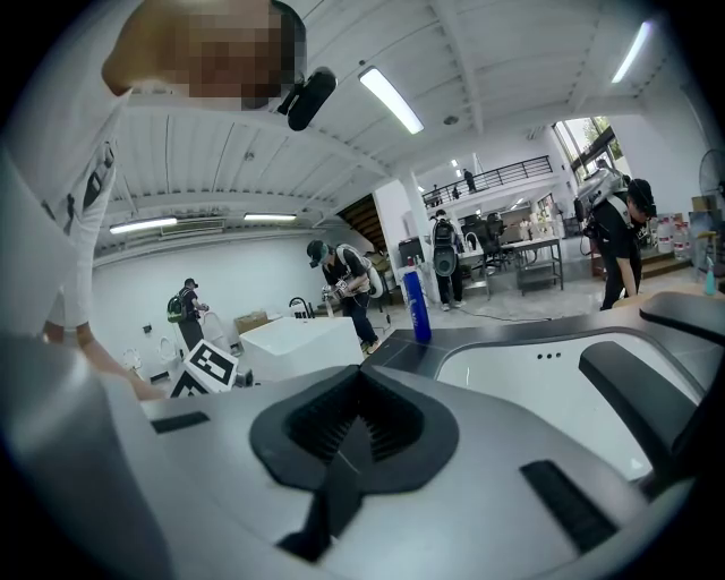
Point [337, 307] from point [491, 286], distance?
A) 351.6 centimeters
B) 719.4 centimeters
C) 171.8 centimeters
A) 351.6 centimeters
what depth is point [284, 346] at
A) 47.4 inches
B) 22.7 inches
A) 47.4 inches
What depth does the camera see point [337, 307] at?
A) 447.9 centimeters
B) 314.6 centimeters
A) 447.9 centimeters
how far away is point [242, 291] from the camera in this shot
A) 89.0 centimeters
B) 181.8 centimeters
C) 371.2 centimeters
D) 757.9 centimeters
C) 371.2 centimeters
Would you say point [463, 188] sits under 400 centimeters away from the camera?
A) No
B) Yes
A) No
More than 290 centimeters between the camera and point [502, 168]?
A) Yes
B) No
A) Yes
